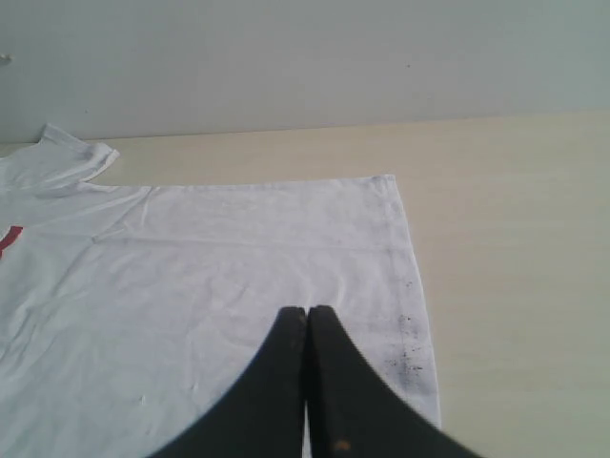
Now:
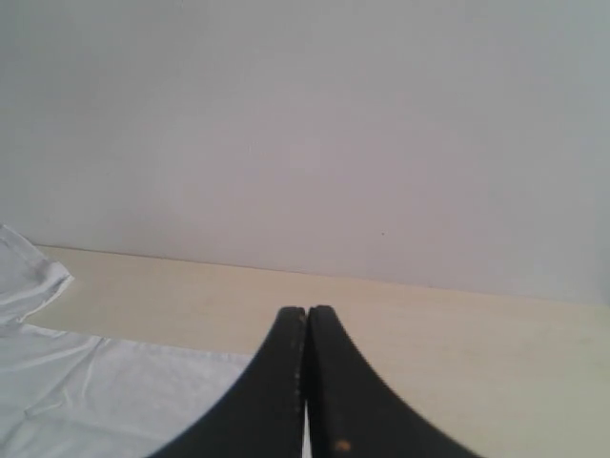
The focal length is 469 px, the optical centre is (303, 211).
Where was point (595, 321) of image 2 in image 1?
out of view
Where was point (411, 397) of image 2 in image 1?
[456, 189]
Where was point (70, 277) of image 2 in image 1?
[114, 151]
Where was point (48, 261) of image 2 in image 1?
[92, 145]
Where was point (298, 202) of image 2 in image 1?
[318, 39]
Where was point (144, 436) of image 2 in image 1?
[203, 242]
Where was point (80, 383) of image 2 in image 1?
[138, 216]
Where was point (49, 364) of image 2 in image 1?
[107, 208]
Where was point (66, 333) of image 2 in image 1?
[119, 188]
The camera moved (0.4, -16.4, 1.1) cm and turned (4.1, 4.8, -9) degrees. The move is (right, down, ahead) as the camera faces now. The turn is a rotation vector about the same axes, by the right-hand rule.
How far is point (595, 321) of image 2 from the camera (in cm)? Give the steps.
Same point in image 1: out of view, so can't triangulate
Estimated depth ~ 64.7 cm
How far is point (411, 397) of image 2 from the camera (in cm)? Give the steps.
Same point in image 1: (456, 189)
Lens distortion: small
Without the rotation = (456, 189) rotated by (-4.1, -4.8, 9) degrees = (413, 243)
Shift in y = 243 - 397 = -154 px
Pixels from centre = 243 - 211 = 32 px
Depth = (focal length * move down - pixels from centre * move ahead) / shift = (469 * (-16.4) - 32 * 1.1) / (-154) = (-7691.6 - 35.2) / (-154) = -7726.8 / (-154) = 50.2 cm
